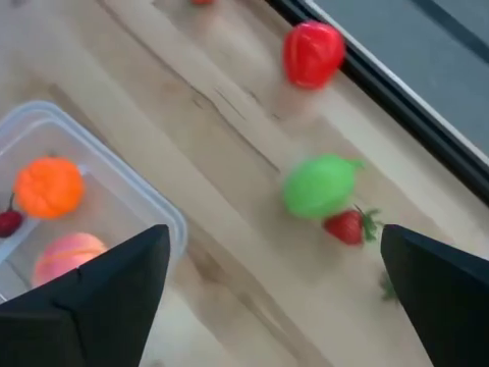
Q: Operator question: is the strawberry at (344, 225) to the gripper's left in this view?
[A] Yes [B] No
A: B
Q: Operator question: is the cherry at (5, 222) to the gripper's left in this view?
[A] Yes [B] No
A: A
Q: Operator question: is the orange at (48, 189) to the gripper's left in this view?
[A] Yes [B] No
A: A
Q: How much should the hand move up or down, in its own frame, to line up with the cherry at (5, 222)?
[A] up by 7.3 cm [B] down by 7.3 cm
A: B
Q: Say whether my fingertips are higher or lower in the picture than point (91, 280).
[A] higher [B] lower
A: A
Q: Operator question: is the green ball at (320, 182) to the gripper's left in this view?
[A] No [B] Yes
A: A
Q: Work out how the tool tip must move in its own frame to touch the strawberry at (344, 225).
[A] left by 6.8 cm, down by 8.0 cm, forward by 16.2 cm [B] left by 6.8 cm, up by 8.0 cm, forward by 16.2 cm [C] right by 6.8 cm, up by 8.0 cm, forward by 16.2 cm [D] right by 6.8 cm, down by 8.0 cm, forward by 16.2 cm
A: D
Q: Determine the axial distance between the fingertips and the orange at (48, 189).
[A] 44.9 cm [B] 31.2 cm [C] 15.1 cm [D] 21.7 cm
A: C
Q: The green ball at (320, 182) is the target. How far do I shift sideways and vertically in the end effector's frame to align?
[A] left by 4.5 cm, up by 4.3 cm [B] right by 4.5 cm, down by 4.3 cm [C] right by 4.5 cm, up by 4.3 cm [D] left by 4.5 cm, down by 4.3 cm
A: B
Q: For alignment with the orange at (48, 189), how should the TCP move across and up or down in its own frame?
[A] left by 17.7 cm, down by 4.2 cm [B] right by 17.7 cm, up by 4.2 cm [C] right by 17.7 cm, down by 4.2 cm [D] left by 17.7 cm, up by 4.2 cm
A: A
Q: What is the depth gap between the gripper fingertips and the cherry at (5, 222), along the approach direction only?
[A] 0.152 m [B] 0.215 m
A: A
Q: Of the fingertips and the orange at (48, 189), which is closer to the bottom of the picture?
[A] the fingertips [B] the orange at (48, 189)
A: A
